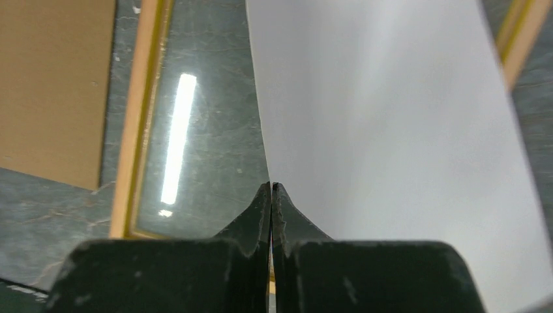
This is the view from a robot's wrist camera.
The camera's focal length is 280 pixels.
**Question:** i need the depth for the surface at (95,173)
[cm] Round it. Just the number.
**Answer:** 31

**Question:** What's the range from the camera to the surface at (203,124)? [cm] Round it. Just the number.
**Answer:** 29

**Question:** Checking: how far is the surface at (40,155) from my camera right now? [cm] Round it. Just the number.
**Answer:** 31

